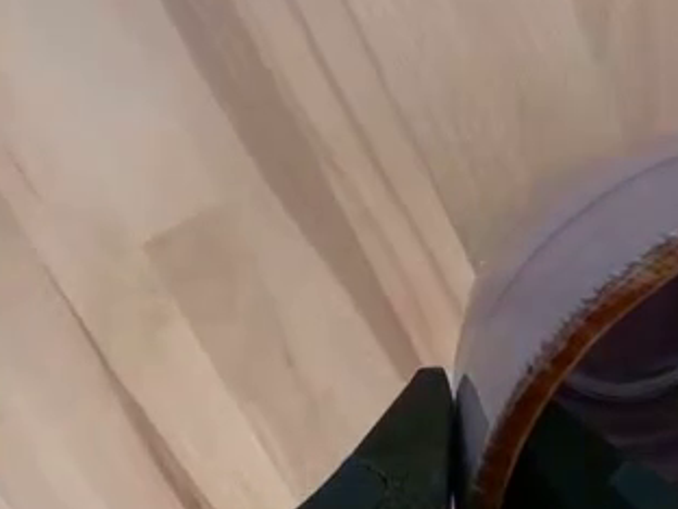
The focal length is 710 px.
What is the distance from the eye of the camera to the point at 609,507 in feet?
0.20

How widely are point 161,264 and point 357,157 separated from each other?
106 millimetres

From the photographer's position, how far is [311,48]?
0.31m

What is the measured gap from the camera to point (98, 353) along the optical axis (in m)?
0.36

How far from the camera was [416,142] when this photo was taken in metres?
0.17

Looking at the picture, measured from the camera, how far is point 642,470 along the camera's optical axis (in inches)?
2.66

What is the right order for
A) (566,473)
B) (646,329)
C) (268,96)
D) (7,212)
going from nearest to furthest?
(566,473) → (646,329) → (268,96) → (7,212)

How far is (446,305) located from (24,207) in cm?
20.3

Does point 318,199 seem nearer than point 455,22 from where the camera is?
No

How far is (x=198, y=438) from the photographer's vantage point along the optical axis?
0.36m

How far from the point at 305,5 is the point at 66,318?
0.19 m

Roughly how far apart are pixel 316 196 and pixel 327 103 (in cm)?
4.2

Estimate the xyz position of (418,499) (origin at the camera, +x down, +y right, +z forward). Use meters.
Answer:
(0.023, 0.007, 0.065)

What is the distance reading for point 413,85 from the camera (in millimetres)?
170

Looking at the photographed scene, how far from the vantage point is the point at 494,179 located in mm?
173

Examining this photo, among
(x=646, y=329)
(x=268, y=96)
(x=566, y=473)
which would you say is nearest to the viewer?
(x=566, y=473)

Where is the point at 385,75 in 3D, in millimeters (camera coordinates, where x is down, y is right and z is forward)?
(-43, 12, 170)

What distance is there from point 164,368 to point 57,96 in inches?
5.33

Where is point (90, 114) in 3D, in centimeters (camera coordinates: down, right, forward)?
(-6.3, -11.1, 33.1)

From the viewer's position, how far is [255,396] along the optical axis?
0.35m

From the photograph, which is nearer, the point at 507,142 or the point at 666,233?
the point at 666,233

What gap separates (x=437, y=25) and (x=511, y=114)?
0.03 metres

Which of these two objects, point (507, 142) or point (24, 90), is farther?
point (24, 90)
